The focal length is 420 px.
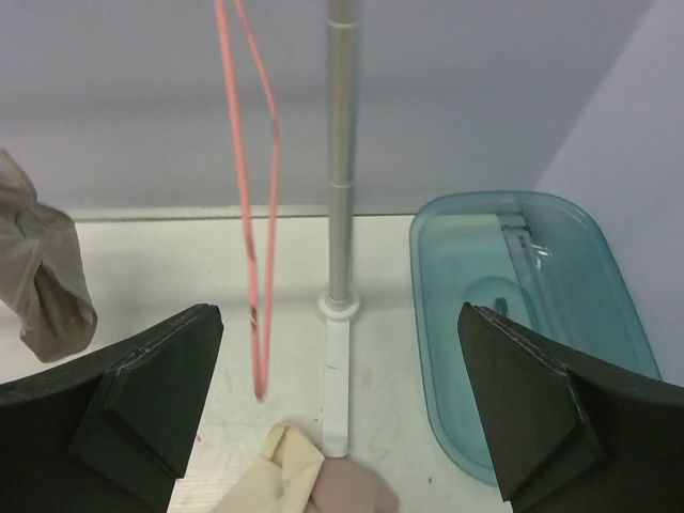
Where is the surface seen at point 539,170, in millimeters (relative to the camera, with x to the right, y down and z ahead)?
(308, -131, 647)

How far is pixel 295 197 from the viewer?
25.98 inches

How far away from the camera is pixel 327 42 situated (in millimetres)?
251

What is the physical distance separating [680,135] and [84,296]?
636 millimetres

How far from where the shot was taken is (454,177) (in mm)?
648

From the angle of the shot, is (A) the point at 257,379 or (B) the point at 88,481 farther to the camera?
(A) the point at 257,379

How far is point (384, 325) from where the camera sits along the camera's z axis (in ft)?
1.830

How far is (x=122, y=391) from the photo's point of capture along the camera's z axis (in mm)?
85

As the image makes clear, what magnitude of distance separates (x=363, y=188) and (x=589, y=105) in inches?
12.72

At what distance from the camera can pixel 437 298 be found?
573 mm

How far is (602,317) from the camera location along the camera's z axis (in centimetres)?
50.7

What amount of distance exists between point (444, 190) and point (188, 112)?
1.288ft

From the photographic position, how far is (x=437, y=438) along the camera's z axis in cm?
44.1

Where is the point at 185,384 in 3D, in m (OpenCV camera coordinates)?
(-0.044, 0.037, 0.120)

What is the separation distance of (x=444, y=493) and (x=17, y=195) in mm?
512

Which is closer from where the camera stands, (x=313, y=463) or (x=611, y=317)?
(x=313, y=463)
